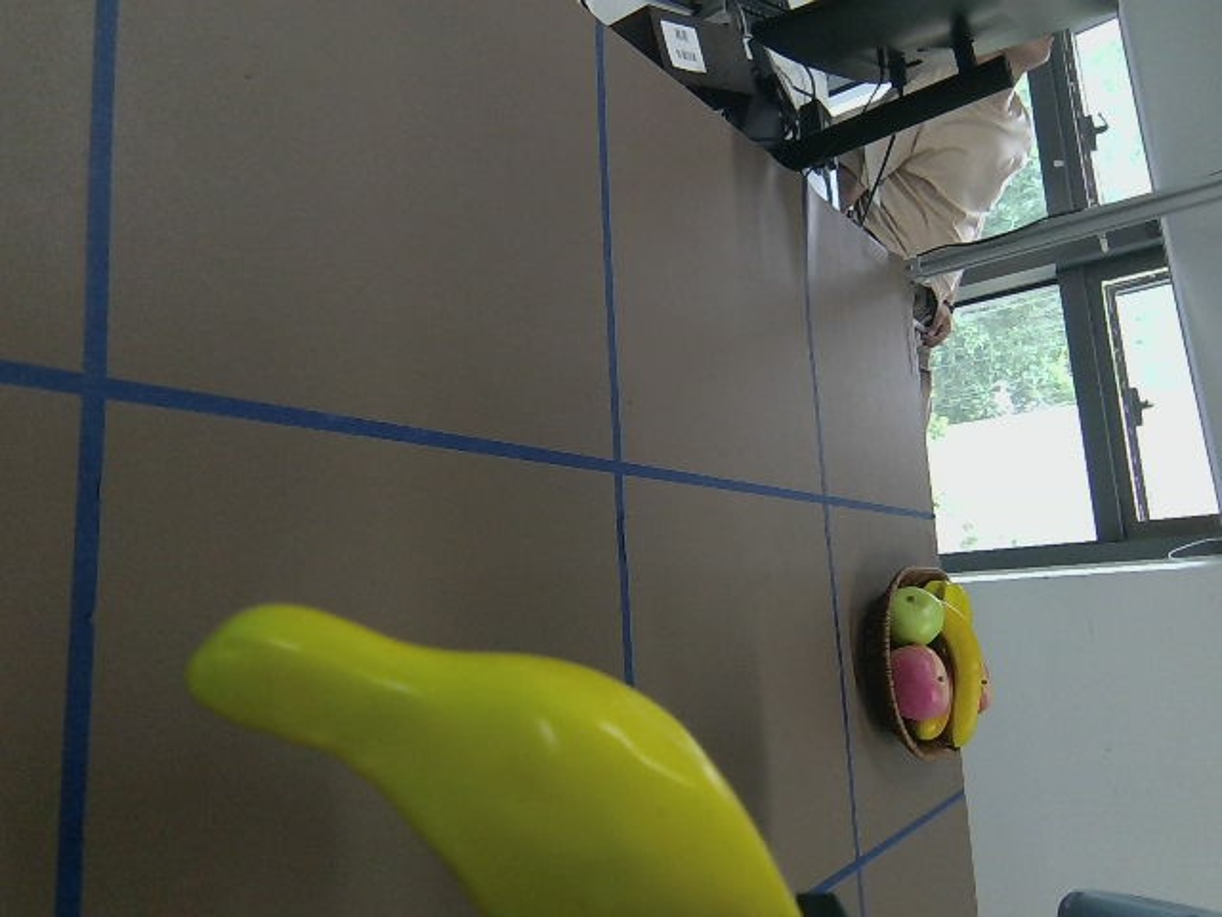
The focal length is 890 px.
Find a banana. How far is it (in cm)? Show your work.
Pixel: (957, 631)
Opposite edges: (959, 609), (969, 740)
Size in the image = sqrt((969 - 959)**2 + (740 - 609)**2) = 131 px
Physical size ~ 16.1 cm
Distance = focal length * physical size / size in the image = 890 * 16.1 / 131 = 109.4 cm
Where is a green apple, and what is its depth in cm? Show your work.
Pixel: (919, 612)
Opposite edges: (917, 587), (917, 642)
Size in the image = 642 - 587 = 55 px
Physical size ~ 6.7 cm
Distance = focal length * physical size / size in the image = 890 * 6.7 / 55 = 108.4 cm
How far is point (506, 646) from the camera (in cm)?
57.9
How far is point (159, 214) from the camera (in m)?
0.430
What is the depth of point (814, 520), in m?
0.986
